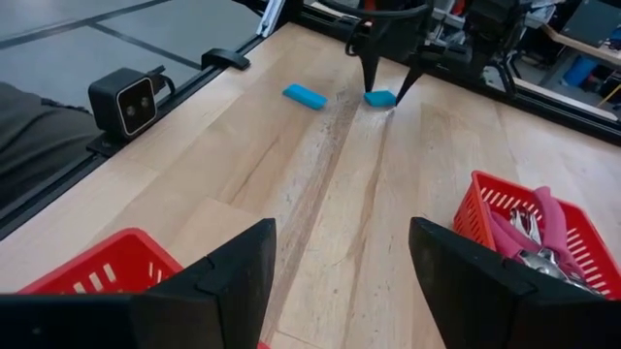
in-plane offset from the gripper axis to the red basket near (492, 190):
right: 0.16 meters, then down: 0.06 meters
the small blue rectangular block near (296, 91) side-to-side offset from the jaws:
left: 0.03 meters
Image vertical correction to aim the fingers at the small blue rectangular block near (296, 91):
up
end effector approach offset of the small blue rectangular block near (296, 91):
0.32 meters
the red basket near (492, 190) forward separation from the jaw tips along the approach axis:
0.18 meters
